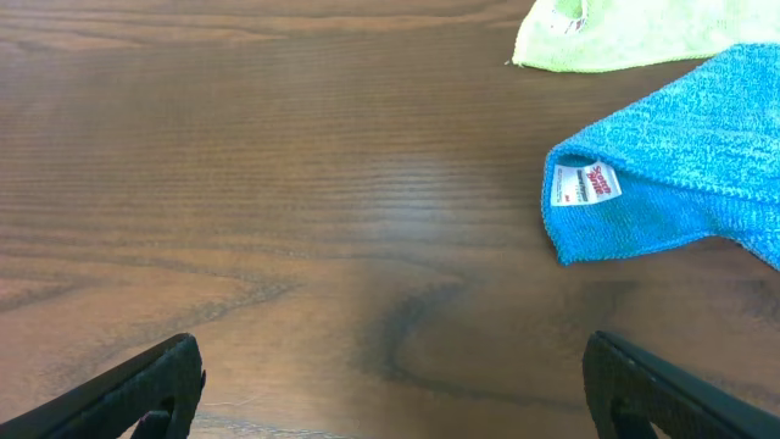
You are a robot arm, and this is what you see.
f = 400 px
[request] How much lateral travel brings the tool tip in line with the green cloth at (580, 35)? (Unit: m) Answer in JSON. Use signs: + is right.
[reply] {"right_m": 0.115}
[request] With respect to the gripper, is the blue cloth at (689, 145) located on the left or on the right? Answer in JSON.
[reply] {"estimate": "right"}
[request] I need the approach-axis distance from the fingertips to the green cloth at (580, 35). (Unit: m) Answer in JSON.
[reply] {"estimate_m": 0.188}
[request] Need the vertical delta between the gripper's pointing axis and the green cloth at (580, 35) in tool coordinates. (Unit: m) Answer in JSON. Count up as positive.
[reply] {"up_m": 0.073}
